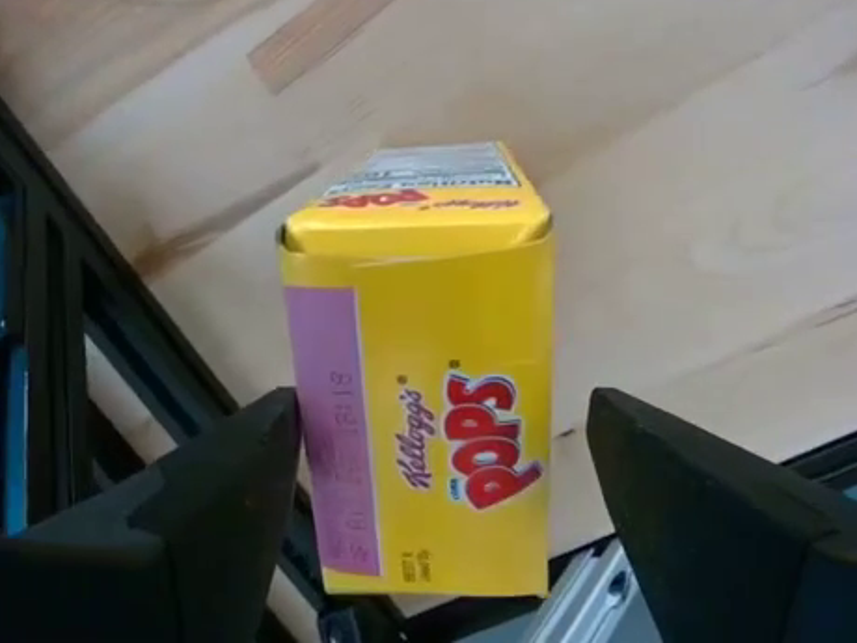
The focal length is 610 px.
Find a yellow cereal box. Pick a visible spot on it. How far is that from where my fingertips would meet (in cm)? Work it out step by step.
Where the fingertips would meet: pixel (454, 418), depth ≈ 11.0 cm
Yellow cereal box: pixel (418, 250), depth ≈ 8.6 cm
Forward = object depth - fingertip depth = 8.6 - 11.0 = -2.4 cm
Right of the fingertips ≈ -0.7 cm
Down from the fingertips ≈ -2.8 cm
Straight-line distance = sqrt(forward^2 + right^2 + down^2) = sqrt((-2.4)^2 + (-0.7)^2 + (-2.8)^2) = 3.8 cm
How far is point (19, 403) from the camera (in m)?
0.149
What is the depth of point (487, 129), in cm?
19.9
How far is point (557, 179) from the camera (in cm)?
20.3
